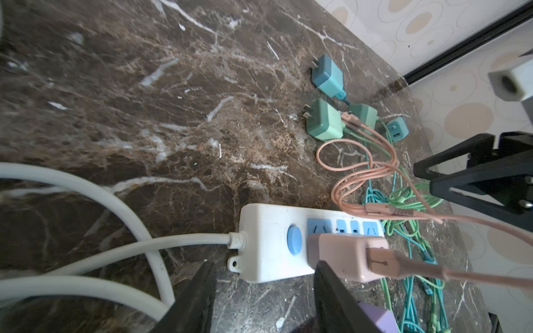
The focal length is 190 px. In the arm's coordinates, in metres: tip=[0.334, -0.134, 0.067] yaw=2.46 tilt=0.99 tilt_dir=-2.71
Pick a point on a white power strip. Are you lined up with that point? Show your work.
White power strip: pixel (268, 219)
Spot straight below the gripper: (217, 265)
Gap right in the picture ≈ 0.026 m
Gap up in the picture ≈ 0.030 m
Picture right, in the arm's axes = (cos(yaw), sin(yaw)) = (cos(2.46), sin(2.46)) = (-0.777, 0.630)
Picture up, in the arm's axes = (-sin(yaw), cos(yaw)) = (-0.630, -0.777)
Move = gap right × picture right + gap up × picture up = 0.026 × (-0.777, 0.630) + 0.030 × (-0.630, -0.777) = (-0.039, -0.007) m
Goal = tip + move = (0.334, -0.134) + (-0.039, -0.007) = (0.295, -0.141) m
Distance to move = √((-0.039)² + (-0.007)²) = 0.040 m
Lined up (within 0.02 m)? 0.040 ≥ 0.02, so no
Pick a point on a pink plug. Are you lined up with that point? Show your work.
Pink plug: pixel (343, 257)
Spot straight below the gripper: (217, 265)
Gap right in the picture ≈ 0.063 m
Gap up in the picture ≈ 0.006 m
Picture right, in the arm's axes = (cos(yaw), sin(yaw)) = (cos(2.46), sin(2.46)) = (-0.777, 0.630)
Picture up, in the arm's axes = (-sin(yaw), cos(yaw)) = (-0.630, -0.777)
Move = gap right × picture right + gap up × picture up = 0.063 × (-0.777, 0.630) + 0.006 × (-0.630, -0.777) = (-0.053, 0.035) m
Goal = tip + move = (0.334, -0.134) + (-0.053, 0.035) = (0.281, -0.099) m
Distance to move = √((-0.053)² + 0.035²) = 0.064 m
Lined up (within 0.02 m)? 0.064 ≥ 0.02, so no
